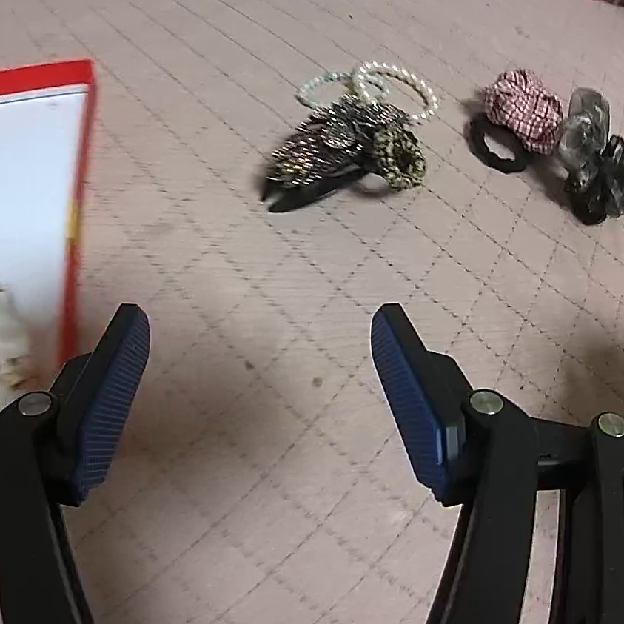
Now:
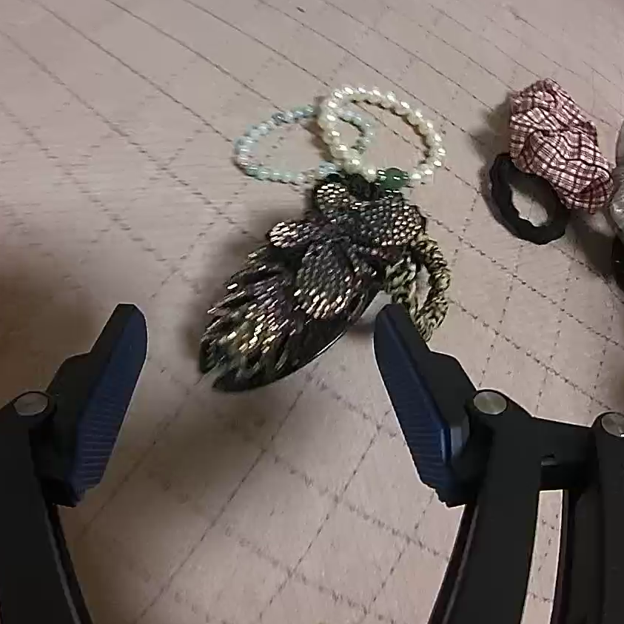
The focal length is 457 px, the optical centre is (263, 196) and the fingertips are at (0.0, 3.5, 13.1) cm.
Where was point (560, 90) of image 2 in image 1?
[532, 75]
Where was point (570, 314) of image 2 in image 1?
[526, 219]
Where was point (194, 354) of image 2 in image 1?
[259, 190]
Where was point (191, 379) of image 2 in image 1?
[256, 203]
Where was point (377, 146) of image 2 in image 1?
[390, 99]
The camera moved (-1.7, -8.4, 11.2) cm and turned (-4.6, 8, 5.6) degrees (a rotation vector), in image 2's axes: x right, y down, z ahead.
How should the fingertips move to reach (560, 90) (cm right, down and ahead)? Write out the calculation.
Same point in image 1: (532, 75)
Lens distortion: significant, but it mostly cancels in the depth
With the camera's turn undone = (532, 75) rotated by (4.6, -8, -5.6) degrees = (444, 23)
Disparity in x = 444 − 560 = -116 px
Pixels from centre = 444 − 263 = 181 px
Depth = (focal length × move right − pixels from centre × move ahead) ÷ disparity = (457 × (-1.7) − 181 × 11.2) ÷ (-116) = (-776.9 − 2027.2) ÷ (-116) = -2804.1 ÷ (-116) = 24.2 cm
Right of the camera ≈ 19.0 cm
Down from the camera ≈ -6.8 cm
From the fingertips = (right, down, depth) − fingertips = (19.0, -6.8, 24.2) − (0.0, 3.5, 13.1) = (19.0, -10.3, 11.1) cm
Would the fingertips close on that exact spot? no
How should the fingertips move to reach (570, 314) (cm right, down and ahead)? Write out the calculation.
Same point in image 1: (526, 219)
Lens distortion: too large to triangulate
Depth by eye ≈ 19.1 cm
Right of the camera ≈ 15.8 cm
Down from the camera ≈ 6.1 cm
From the fingertips = (right, down, depth) − fingertips = (15.8, 6.1, 19.1) − (0.0, 3.5, 13.1) = (15.8, 2.6, 6.0) cm
Would the fingertips close on that exact spot? no
